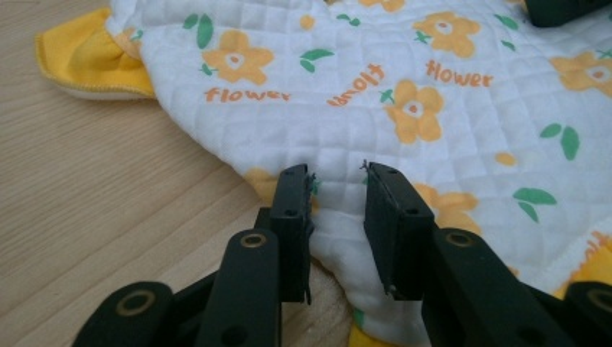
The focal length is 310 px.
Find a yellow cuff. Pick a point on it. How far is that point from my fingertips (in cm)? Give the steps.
Where the fingertips would meet: pixel (332, 194), depth: about 11.4 cm
Yellow cuff: pixel (85, 62), depth: about 12.4 cm
Forward = object depth - fingertip depth = 12.4 - 11.4 = 1.0 cm
Right of the fingertips: about -9.7 cm
Down from the fingertips: about -5.2 cm
Distance = sqrt(forward^2 + right^2 + down^2) = sqrt(1.0^2 + (-9.7)^2 + (-5.2)^2) = 11.1 cm
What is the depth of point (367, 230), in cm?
9.1
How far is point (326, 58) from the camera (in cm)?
12.5
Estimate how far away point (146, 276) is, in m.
0.105
